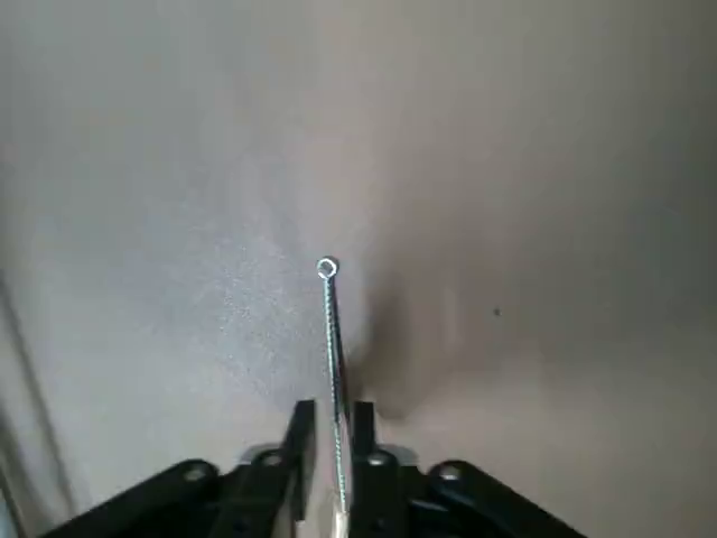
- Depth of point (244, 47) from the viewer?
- Its depth is about 5.2 in.
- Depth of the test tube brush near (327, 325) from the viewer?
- Its depth is about 6.1 in.
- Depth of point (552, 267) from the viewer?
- Its depth is about 5.1 in.
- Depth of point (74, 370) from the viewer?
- Its depth is about 7.6 in.
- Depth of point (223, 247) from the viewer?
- Its depth is about 6.1 in.
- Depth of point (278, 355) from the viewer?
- Its depth is about 6.4 in.
